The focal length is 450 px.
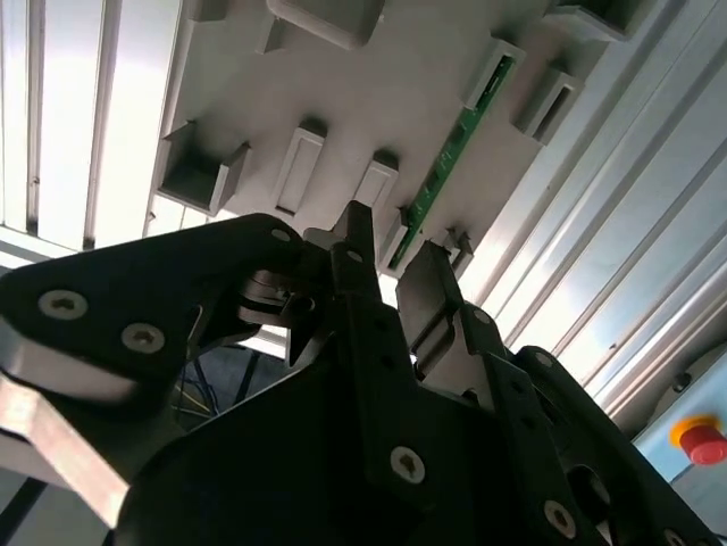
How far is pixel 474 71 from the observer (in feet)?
0.803

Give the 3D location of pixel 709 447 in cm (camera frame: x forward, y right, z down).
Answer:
(31.6, 24.7, 12.6)

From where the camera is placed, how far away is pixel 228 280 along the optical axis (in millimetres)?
95

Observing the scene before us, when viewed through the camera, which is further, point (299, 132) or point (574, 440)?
point (299, 132)

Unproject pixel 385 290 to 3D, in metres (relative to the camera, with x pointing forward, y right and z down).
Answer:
(0.331, 0.017, 0.015)

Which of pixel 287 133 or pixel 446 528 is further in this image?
pixel 287 133

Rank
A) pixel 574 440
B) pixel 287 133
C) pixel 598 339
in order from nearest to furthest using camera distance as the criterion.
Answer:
pixel 574 440, pixel 287 133, pixel 598 339

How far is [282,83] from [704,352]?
0.364 metres

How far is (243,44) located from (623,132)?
0.225m

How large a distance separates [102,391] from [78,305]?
0.048 feet

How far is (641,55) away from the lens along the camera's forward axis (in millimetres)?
244

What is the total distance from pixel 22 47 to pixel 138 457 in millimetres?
295

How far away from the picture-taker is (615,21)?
207 mm

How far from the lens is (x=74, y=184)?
0.980 ft

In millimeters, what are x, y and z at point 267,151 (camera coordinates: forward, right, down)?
(274, -57, -72)

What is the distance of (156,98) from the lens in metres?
0.267

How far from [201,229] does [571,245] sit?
271 mm

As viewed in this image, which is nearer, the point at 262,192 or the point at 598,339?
the point at 262,192

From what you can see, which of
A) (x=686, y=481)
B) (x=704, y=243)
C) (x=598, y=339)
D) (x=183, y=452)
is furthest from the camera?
(x=686, y=481)

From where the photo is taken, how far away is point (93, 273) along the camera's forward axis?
0.252ft

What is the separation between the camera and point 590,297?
1.070ft

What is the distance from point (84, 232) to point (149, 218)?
0.163 ft

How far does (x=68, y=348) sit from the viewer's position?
0.063 m
